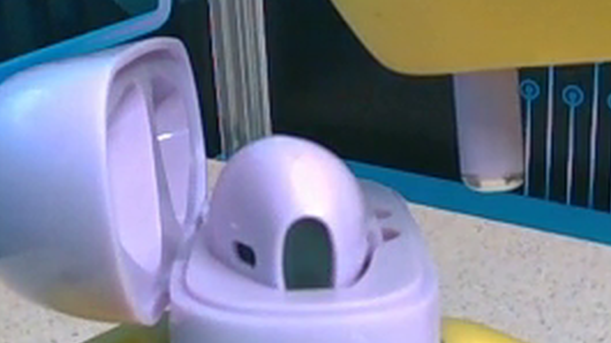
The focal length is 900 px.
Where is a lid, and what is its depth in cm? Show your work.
Pixel: (81, 162)
Opposite edges: (83, 58), (83, 316)
Apparent size = 316 - 58 = 258 px
Actual size ~ 1.9 cm
Depth = focal length * actual size / apparent size = 900 * 1.9 / 258 = 6.6 cm
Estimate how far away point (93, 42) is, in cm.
75.5
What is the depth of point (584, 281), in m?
0.626
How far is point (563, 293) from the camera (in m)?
0.615
